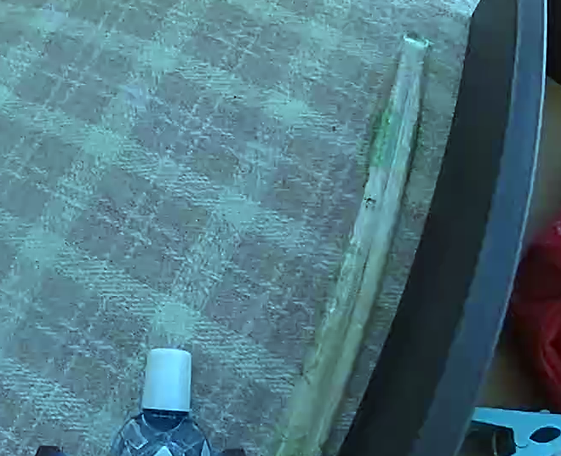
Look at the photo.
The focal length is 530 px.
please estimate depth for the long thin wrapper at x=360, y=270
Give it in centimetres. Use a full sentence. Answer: The camera sees the long thin wrapper at x=360, y=270 at a depth of 16.1 cm.
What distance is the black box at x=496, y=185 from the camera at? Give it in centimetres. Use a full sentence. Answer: Relative to the camera, the black box at x=496, y=185 sits at a depth of 12.7 cm.
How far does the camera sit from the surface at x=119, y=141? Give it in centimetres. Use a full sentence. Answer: The surface at x=119, y=141 lies at roughly 16.6 cm from the camera.
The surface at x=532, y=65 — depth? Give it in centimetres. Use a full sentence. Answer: The z-distance from the camera to the surface at x=532, y=65 is 14.3 cm.
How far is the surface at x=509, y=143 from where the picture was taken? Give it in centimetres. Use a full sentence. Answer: Measured from the camera, the surface at x=509, y=143 is 13.2 cm away.
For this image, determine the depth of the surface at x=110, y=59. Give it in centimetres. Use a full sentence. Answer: The camera is separated from the surface at x=110, y=59 by 17.5 cm.
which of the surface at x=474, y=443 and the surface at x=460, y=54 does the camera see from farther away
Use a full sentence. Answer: Of the surface at x=474, y=443 and the surface at x=460, y=54, the camera is farther from the surface at x=460, y=54.
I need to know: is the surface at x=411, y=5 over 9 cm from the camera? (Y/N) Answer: Y
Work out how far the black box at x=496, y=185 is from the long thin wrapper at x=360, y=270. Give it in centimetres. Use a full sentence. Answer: The black box at x=496, y=185 and the long thin wrapper at x=360, y=270 are 5.3 cm apart.
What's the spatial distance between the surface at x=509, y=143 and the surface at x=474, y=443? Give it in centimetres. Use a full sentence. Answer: The direct distance between the surface at x=509, y=143 and the surface at x=474, y=443 works out to 9.0 cm.
